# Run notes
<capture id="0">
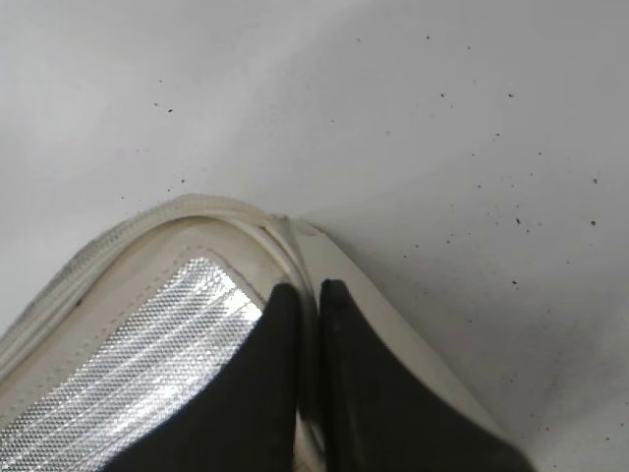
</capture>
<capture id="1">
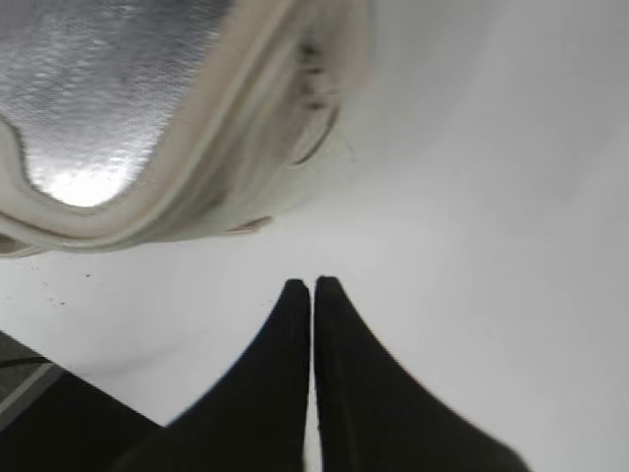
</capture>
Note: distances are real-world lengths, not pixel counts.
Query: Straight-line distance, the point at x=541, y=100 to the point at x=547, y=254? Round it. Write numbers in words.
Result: Seven centimetres.
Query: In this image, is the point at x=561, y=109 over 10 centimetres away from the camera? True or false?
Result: True.
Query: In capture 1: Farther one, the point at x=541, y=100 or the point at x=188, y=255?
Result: The point at x=188, y=255.
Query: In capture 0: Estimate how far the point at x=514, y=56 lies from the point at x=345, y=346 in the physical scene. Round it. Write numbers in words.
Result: Seventeen centimetres.
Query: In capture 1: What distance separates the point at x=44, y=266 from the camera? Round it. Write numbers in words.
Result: Thirty centimetres.
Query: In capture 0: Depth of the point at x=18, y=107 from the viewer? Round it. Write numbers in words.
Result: Thirty centimetres.
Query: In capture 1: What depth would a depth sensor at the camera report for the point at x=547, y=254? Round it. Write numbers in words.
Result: Twenty-four centimetres.
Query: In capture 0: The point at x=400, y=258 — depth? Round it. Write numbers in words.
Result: Twenty-two centimetres.
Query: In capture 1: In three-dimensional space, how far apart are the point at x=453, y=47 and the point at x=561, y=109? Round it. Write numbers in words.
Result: Six centimetres.
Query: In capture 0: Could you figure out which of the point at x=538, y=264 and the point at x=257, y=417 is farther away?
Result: The point at x=538, y=264.
